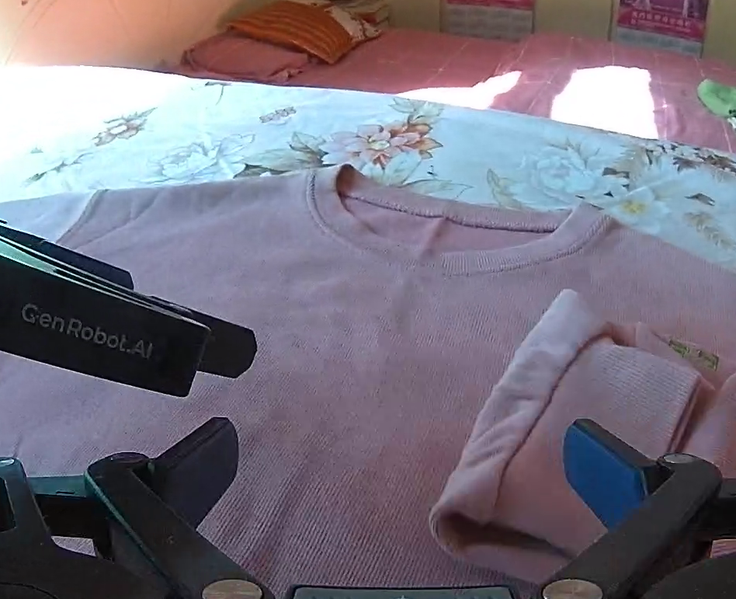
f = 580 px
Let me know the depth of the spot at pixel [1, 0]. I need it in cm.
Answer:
103.0 centimeters
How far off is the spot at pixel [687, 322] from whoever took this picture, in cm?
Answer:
27.8 centimeters
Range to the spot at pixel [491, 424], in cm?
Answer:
23.1 centimeters
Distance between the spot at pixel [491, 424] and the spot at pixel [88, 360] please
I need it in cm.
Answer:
16.1 centimeters
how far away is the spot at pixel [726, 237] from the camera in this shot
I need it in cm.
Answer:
34.8 centimeters
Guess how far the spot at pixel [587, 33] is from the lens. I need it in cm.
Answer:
221.3 centimeters
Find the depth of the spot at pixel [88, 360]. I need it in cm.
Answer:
12.5 centimeters
